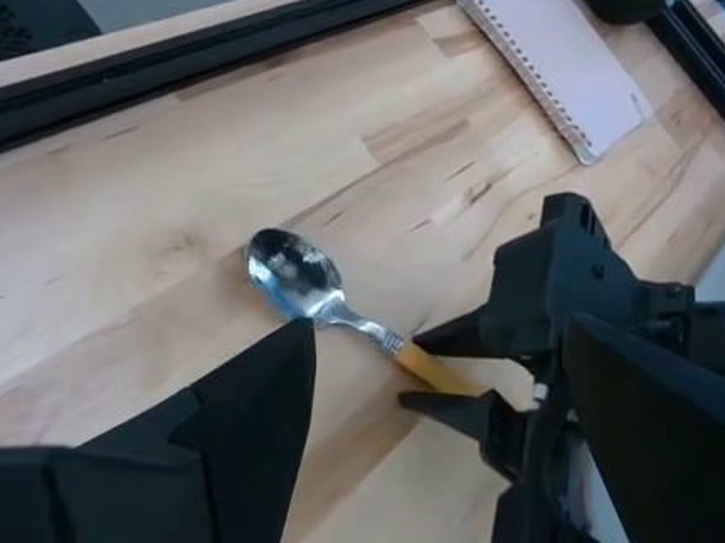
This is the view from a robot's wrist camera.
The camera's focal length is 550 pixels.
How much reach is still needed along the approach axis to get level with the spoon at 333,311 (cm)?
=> 16.9
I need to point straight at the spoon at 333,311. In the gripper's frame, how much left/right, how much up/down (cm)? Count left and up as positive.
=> +4.1, -7.9
